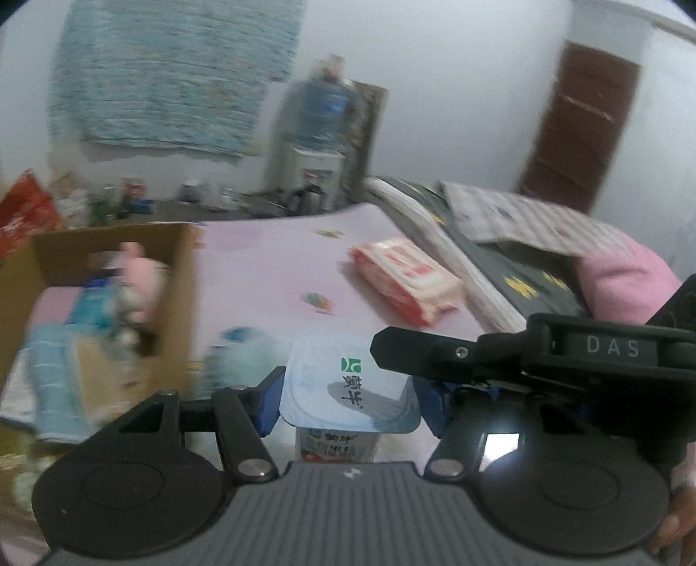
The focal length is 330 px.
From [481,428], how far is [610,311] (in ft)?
2.10

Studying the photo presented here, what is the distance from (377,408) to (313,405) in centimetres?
2.6

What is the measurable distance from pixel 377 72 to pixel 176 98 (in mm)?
1139

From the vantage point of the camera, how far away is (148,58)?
3.433 ft

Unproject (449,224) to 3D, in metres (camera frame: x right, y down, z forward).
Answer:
(0.211, -0.155, 0.669)

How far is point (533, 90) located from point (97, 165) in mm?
3177

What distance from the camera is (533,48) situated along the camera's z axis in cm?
175.6

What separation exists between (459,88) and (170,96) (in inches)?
71.30

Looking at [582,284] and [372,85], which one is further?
[372,85]

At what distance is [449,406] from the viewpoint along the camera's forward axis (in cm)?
9.7

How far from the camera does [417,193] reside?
81.8cm

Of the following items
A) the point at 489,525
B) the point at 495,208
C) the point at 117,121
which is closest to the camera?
the point at 489,525

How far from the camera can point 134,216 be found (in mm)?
1414

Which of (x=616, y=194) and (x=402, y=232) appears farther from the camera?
(x=616, y=194)

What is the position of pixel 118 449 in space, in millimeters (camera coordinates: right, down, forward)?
(-54, 36, 55)

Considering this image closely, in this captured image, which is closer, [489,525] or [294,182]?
[489,525]

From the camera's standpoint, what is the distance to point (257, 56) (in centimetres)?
130.5

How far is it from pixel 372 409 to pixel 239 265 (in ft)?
1.51

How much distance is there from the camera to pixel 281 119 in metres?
1.61

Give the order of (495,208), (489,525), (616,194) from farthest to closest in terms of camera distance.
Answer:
(616,194) → (495,208) → (489,525)

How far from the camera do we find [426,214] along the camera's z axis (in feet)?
2.25

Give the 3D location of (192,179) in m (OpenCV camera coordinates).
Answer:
(-0.895, -0.658, 1.604)

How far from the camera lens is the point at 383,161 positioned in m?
2.01
